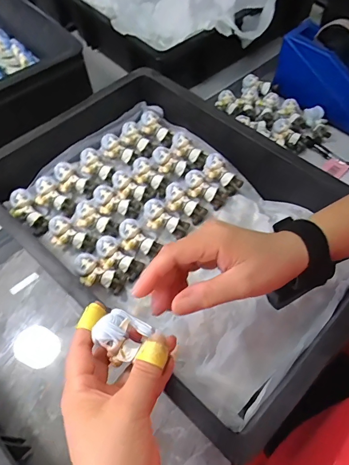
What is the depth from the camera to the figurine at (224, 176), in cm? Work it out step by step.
Edge pixels: (206, 157), (238, 190)
Real size across the line of sight ≈ 6.4 cm
Apparent size = √((238 - 206)² + (190 - 157)²) = 46 px
Focal length ≈ 350 px
Distance from the camera = focal length · real size / apparent size = 350 · 6.4 / 46 = 48.7 cm
